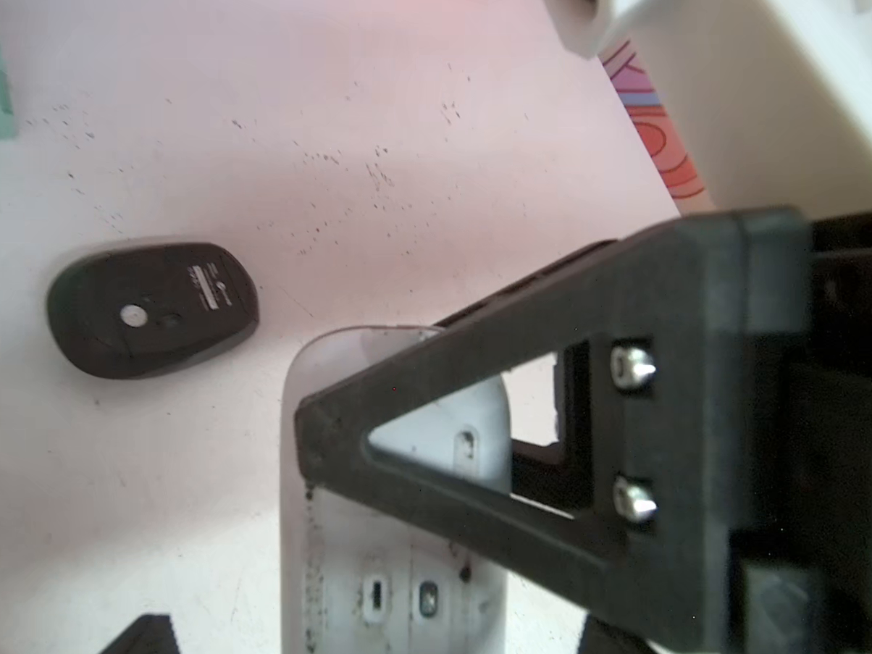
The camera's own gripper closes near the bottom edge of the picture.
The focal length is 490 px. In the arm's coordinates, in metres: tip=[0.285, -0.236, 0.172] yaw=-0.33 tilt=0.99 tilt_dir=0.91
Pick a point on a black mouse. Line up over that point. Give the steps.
Black mouse: at (148, 308)
Spot straight below the gripper: (331, 639)
Offset right in the image ≈ -0.055 m
Offset up in the image ≈ 0.125 m
Image right, in the arm's axes = (cos(yaw), sin(yaw)) = (cos(-0.33), sin(-0.33)) = (0.946, -0.324)
Image up, in the arm's axes = (-sin(yaw), cos(yaw)) = (0.324, 0.946)
Move = offset right × image right + offset up × image up = -0.055 × (0.946, -0.324) + 0.125 × (0.324, 0.946) = (-0.012, 0.136) m
Goal = tip + move = (0.285, -0.236) + (-0.012, 0.136) = (0.273, -0.100) m
Distance to move = √((-0.012)² + 0.136²) = 0.137 m
Lined up already (within 0.02 m)? 0.137 ≥ 0.02, so no
